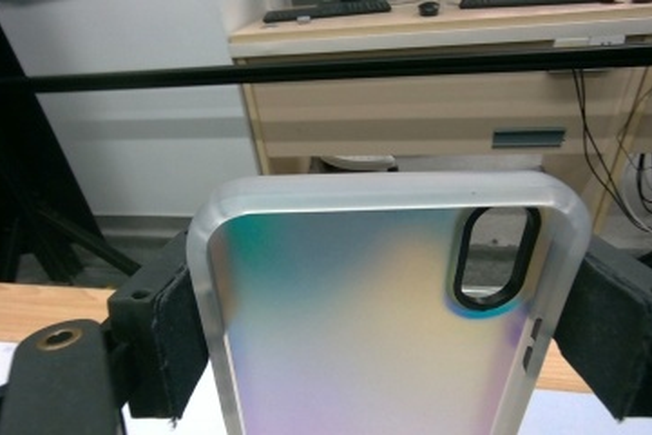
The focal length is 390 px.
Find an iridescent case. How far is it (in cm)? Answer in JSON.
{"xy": [363, 347], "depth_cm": 8.4}
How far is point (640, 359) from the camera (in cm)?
6.6
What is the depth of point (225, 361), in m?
0.079
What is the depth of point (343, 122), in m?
1.319
